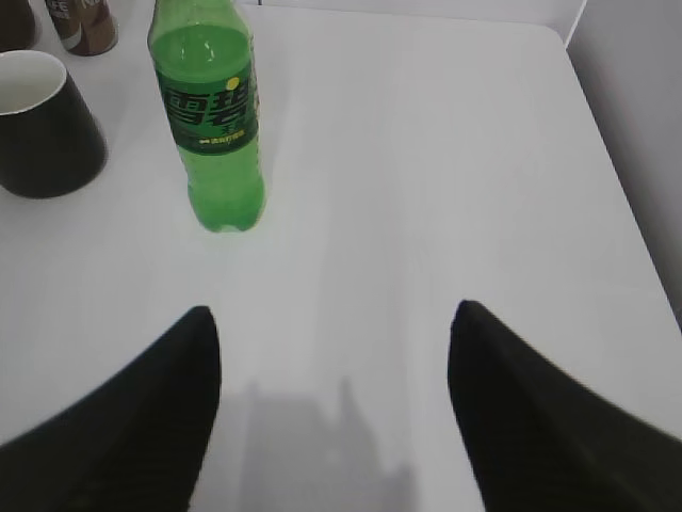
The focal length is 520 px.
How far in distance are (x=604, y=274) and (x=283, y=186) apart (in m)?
0.27

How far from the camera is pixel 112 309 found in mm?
375

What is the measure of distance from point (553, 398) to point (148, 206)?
40.4 cm

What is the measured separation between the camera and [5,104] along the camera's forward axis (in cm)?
38.5

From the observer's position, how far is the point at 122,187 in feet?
1.46

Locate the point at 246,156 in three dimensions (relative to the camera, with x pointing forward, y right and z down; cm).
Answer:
(35.8, -6.6, -5.5)

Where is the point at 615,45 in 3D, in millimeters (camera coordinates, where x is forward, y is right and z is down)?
(569, 293, -206)

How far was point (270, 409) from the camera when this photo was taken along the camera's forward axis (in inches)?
13.21

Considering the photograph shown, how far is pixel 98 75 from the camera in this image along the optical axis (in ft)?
1.77

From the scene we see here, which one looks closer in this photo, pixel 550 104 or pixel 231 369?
pixel 231 369

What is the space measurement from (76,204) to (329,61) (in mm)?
292

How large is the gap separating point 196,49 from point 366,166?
0.21 m

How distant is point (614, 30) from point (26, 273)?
61.5 centimetres

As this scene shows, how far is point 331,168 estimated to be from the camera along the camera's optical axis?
467 mm

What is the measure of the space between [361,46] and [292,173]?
0.21 meters

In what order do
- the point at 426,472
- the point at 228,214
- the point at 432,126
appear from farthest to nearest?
the point at 432,126
the point at 228,214
the point at 426,472

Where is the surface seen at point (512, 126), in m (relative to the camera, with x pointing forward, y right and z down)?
(0.508, 0.163, -0.107)

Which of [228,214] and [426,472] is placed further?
[228,214]

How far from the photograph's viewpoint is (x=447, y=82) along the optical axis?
0.55 meters

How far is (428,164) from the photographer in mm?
474

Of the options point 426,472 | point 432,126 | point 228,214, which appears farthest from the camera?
point 432,126

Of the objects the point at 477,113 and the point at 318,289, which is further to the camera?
the point at 477,113

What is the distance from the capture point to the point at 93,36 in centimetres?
54.2
